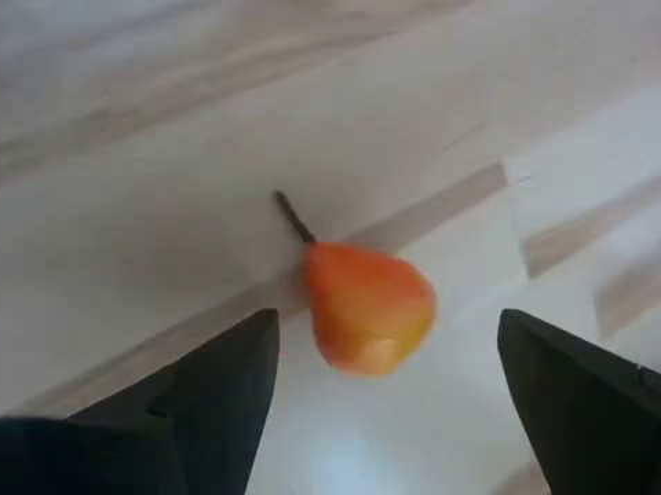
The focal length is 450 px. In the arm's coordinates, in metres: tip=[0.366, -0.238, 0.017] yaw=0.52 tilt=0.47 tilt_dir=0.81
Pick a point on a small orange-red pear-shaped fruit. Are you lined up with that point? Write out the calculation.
Small orange-red pear-shaped fruit: pixel (371, 293)
Spot straight below the gripper: (398, 329)
Error right in the image ≈ -0.010 m
Error up in the image ≈ 0.011 m
Image right, in the arm's axes = (cos(yaw), sin(yaw)) = (cos(0.52), sin(0.52)) = (0.868, 0.497)
Image up, in the arm's axes = (-sin(yaw), cos(yaw)) = (-0.497, 0.868)
Move = error right × image right + error up × image up = -0.010 × (0.868, 0.497) + 0.011 × (-0.497, 0.868) = (-0.014, 0.005) m
Goal = tip + move = (0.366, -0.238) + (-0.014, 0.005) = (0.352, -0.233) m
Distance to move = √((-0.014)² + 0.005²) = 0.015 m
Lined up (within 0.02 m)? 0.015 < 0.02, so yes
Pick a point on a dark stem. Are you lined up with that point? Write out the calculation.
Dark stem: pixel (281, 200)
Spot straight below the gripper: (398, 329)
Error right in the image ≈ -0.023 m
Error up in the image ≈ 0.030 m
Image right, in the arm's axes = (cos(yaw), sin(yaw)) = (cos(0.52), sin(0.52)) = (0.868, 0.497)
Image up, in the arm's axes = (-sin(yaw), cos(yaw)) = (-0.497, 0.868)
Move = error right × image right + error up × image up = -0.023 × (0.868, 0.497) + 0.030 × (-0.497, 0.868) = (-0.035, 0.015) m
Goal = tip + move = (0.366, -0.238) + (-0.035, 0.015) = (0.331, -0.223) m
Distance to move = √((-0.035)² + 0.015²) = 0.038 m
Lined up (within 0.02 m)? 0.038 ≥ 0.02, so no
